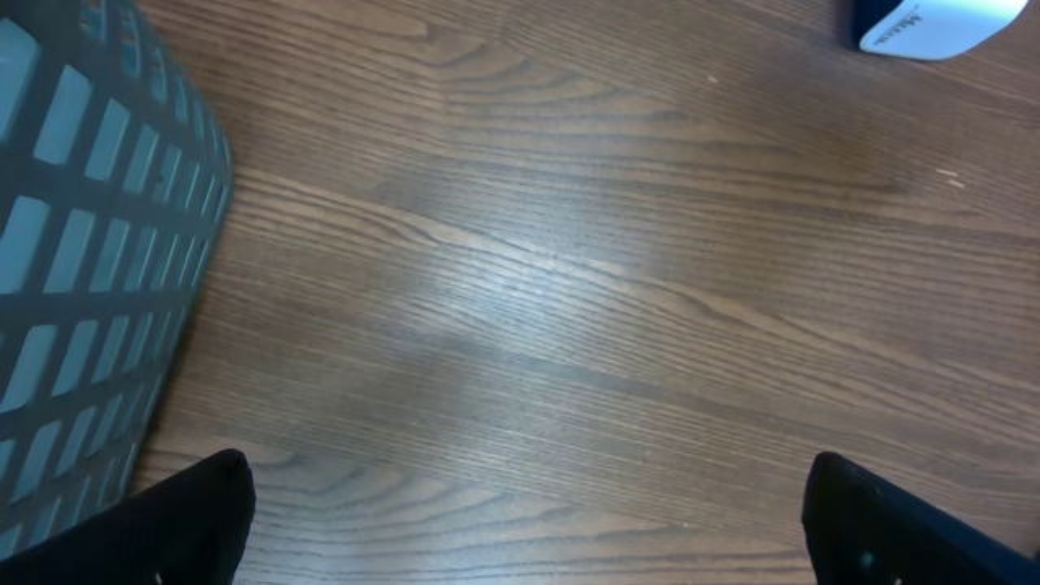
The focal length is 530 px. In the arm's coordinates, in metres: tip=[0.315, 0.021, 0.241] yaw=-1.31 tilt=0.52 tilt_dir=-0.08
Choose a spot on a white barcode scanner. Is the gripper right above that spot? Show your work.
White barcode scanner: pixel (915, 30)
Spot straight below the gripper: (447, 357)
Offset right in the image ~ 0.321 m
Offset up in the image ~ 0.231 m
Image right, in the arm's axes = (cos(yaw), sin(yaw)) = (cos(-1.31), sin(-1.31)) = (0.258, -0.966)
Image up, in the arm's axes = (-sin(yaw), cos(yaw)) = (0.966, 0.258)
Move = offset right * image right + offset up * image up = 0.321 * (0.258, -0.966) + 0.231 * (0.966, 0.258) = (0.306, -0.250) m
Target = tip + move = (0.315, 0.021) + (0.306, -0.250) = (0.621, -0.229) m
Distance to move = sqrt(0.306**2 + (-0.250)**2) = 0.395 m
Lined up (within 0.02 m)? 0.395 >= 0.02, so no
